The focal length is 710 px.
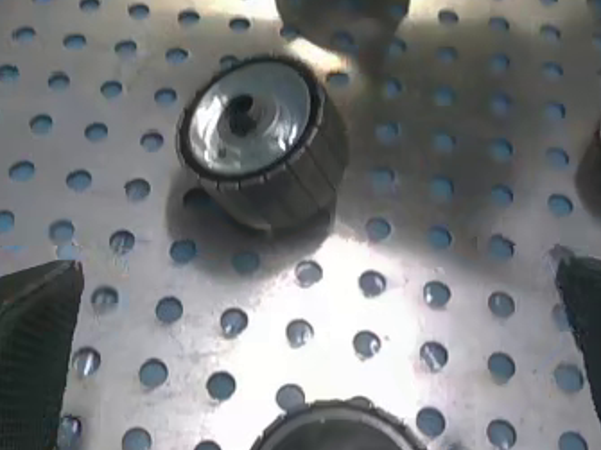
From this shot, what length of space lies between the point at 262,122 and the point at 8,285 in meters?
0.08

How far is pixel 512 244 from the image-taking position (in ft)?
0.56

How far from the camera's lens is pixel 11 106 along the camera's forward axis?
0.18 metres

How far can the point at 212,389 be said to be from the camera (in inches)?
5.85

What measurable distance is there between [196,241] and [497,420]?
7.6cm

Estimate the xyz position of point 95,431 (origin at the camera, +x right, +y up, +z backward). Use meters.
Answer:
(-0.042, -0.042, -0.142)

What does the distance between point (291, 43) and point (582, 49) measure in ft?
0.27

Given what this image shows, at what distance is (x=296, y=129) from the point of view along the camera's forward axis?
0.495ft

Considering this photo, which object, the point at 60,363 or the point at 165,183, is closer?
the point at 60,363

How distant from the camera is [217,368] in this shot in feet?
0.49

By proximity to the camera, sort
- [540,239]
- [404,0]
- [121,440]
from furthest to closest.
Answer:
[404,0], [540,239], [121,440]

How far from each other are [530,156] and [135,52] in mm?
108

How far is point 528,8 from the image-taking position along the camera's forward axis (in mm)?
211

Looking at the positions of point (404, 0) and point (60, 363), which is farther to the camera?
point (404, 0)

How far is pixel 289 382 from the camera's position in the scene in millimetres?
150

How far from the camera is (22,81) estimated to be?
0.605 ft

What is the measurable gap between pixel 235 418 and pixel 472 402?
1.94 inches

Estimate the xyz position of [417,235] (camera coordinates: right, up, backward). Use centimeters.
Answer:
(2.8, -0.3, -17.0)

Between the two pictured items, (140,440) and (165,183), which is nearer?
(140,440)

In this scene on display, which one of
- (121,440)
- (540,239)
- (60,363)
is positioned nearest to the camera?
(60,363)

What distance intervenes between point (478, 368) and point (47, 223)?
0.10 metres

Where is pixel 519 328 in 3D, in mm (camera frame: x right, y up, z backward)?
(48, -23, -159)

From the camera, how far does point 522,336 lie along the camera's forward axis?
0.518 ft
